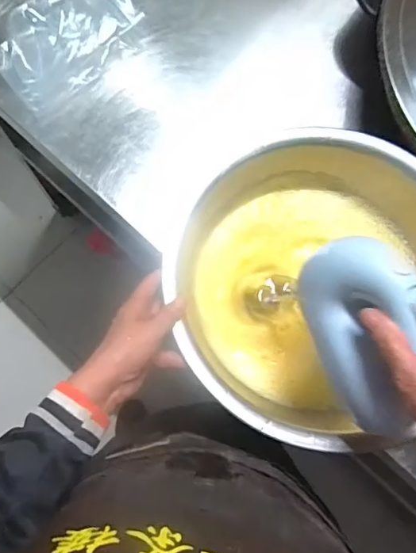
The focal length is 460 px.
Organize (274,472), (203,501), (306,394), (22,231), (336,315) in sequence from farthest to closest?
(22,231)
(306,394)
(274,472)
(336,315)
(203,501)

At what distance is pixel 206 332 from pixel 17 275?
100.7 centimetres

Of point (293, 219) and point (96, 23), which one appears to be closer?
point (293, 219)

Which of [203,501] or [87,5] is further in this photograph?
[87,5]

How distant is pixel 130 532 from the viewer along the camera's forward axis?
0.28m

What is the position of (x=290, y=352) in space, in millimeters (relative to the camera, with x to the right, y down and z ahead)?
(96, 89, 553)

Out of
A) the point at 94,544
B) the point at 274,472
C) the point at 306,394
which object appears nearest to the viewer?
the point at 94,544

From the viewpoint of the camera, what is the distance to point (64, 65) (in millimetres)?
647

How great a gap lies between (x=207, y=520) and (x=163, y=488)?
0.05 m

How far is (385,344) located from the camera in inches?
14.31

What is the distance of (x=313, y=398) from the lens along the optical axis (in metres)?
0.55

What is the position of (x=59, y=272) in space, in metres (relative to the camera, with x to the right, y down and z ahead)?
(-0.457, -0.015, 1.400)

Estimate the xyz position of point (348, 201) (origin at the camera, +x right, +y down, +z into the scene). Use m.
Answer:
(0.178, -0.096, 0.596)

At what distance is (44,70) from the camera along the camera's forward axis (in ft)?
2.10

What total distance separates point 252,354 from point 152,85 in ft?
1.34

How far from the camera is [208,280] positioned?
0.56 meters

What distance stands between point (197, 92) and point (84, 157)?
0.19 meters

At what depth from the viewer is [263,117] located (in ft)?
2.18

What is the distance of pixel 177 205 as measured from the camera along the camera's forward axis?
628 millimetres

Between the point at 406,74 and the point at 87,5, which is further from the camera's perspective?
the point at 87,5

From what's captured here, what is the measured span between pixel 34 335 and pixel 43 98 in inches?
35.82

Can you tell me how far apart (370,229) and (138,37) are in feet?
1.44

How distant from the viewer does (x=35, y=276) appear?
1.38m
